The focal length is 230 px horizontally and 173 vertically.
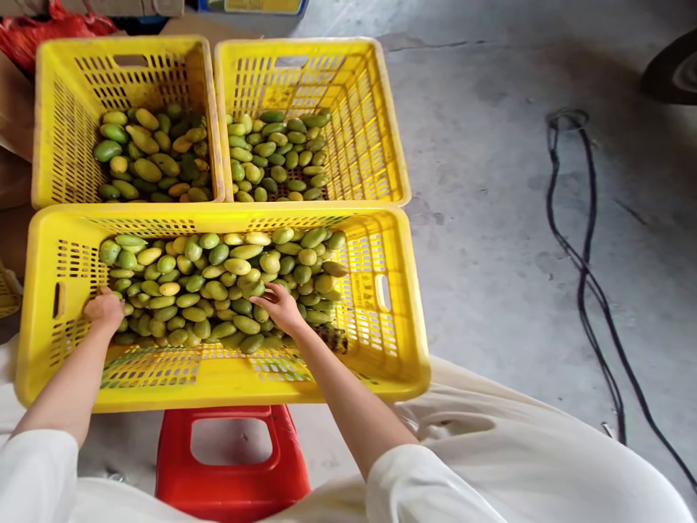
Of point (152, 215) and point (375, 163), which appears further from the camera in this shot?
point (375, 163)

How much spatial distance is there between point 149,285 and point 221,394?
326mm

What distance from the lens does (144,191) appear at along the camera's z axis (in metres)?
0.46

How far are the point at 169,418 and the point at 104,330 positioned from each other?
1.242ft

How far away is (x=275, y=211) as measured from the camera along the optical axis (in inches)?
14.15

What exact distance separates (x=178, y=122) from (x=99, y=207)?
0.48 meters

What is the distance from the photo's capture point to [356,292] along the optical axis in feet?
1.85

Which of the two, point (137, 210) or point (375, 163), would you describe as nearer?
point (137, 210)

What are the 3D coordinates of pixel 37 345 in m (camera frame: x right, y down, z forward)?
(-0.429, 0.175, 0.167)

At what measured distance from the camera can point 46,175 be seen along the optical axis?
211 mm

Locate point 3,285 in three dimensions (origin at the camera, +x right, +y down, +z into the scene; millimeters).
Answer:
(-871, 91, 258)

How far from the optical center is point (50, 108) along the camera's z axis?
22.6 cm

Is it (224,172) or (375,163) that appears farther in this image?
(375,163)

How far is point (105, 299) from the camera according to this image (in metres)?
0.29

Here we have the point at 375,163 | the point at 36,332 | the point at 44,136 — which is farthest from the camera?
the point at 375,163

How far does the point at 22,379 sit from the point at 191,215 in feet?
1.42

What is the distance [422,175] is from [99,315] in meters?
1.08

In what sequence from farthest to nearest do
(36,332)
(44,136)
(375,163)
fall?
(375,163) > (44,136) > (36,332)

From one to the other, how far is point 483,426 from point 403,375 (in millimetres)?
141

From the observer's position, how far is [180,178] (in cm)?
50.9

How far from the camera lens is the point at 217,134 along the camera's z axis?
37.0cm

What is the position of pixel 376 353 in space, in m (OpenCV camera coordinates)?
(0.047, 0.235, 0.528)

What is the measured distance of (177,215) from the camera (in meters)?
0.31
